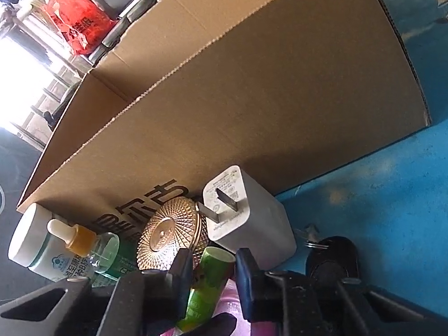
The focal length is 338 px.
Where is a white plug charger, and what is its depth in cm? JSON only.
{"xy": [247, 217], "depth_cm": 16.6}
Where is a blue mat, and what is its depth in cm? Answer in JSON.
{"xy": [409, 195], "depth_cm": 15.9}
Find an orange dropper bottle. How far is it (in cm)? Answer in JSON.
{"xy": [76, 240], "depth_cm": 22.2}
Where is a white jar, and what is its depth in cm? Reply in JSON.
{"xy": [31, 240], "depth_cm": 22.9}
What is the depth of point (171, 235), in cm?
20.7
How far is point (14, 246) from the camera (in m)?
0.242
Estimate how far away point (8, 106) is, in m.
1.470
